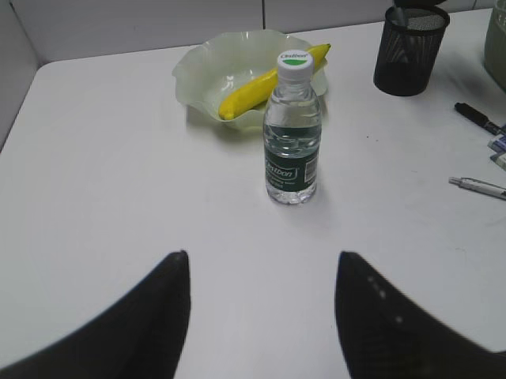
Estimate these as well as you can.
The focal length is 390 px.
**Question:** how far to the upright bottle from the fingertips
**Answer:** 25.3 cm

**Question:** how much further forward from the jaw tips to the banana
**Answer:** 44.5 cm

